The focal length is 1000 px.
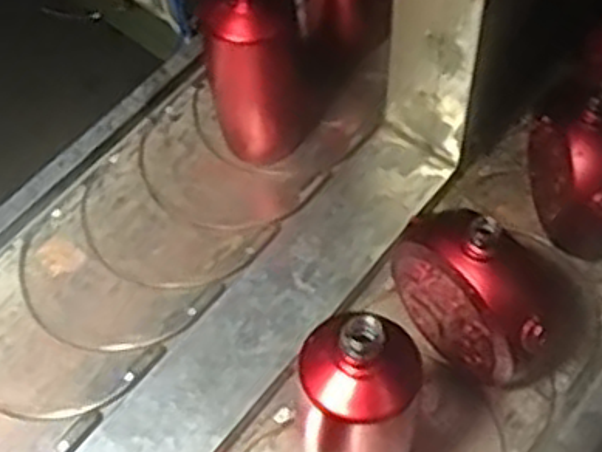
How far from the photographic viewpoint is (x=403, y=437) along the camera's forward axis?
0.702 meters

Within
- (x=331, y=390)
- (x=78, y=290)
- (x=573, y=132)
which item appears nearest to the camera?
(x=331, y=390)

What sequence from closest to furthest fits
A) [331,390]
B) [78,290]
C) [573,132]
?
1. [331,390]
2. [573,132]
3. [78,290]

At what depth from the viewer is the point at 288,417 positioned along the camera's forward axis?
2.607 ft

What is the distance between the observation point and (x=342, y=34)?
39.54 inches

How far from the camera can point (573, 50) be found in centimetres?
90.8

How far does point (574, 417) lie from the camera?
0.795 m

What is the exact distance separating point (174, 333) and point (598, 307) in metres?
0.357

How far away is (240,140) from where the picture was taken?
92.9 cm

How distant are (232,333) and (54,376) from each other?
0.500ft

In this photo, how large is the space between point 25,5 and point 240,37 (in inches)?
44.29

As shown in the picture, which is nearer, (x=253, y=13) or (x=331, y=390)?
(x=331, y=390)

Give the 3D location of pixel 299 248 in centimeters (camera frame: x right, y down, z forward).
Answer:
(-0.1, 2.0, 88.0)

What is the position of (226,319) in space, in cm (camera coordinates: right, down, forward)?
(-6.2, 7.9, 84.1)

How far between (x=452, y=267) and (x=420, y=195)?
0.189 m

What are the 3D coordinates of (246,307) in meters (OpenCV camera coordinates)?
(-0.046, 0.069, 0.848)

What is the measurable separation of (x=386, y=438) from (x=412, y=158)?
0.315m

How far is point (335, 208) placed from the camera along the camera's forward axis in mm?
903

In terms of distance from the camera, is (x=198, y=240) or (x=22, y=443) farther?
(x=198, y=240)

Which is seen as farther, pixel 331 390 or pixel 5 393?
pixel 5 393

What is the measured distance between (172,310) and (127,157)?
0.564 feet

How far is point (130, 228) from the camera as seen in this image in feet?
3.004

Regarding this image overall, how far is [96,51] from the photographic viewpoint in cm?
204.0
